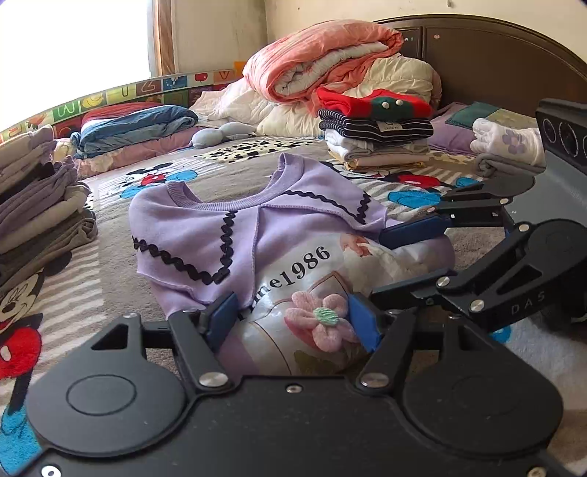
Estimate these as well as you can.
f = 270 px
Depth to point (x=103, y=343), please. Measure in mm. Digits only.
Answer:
68
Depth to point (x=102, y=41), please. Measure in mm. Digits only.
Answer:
1022
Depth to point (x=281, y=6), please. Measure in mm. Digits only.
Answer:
1405
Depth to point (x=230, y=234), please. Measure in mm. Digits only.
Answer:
189
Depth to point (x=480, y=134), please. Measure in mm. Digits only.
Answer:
472
